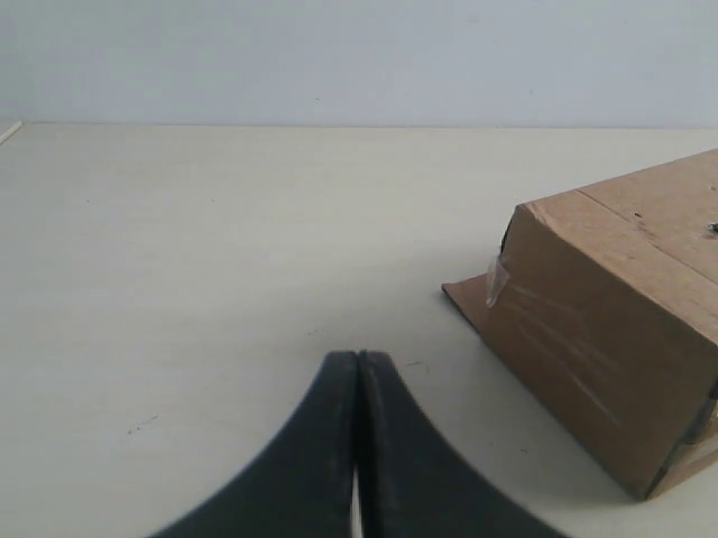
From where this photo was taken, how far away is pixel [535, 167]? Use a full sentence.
The camera's distance to pixel [535, 167] comes out to 57.9 centimeters.
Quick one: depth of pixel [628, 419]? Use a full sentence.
The camera is separated from pixel [628, 419] by 26.2 centimeters.
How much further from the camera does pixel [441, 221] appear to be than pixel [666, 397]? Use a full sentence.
Along the depth axis, pixel [441, 221] lies beyond pixel [666, 397] by 24.3 centimeters.
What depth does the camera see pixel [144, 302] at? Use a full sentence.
From where the picture was taken, pixel [144, 302] is about 38.5 centimeters away.
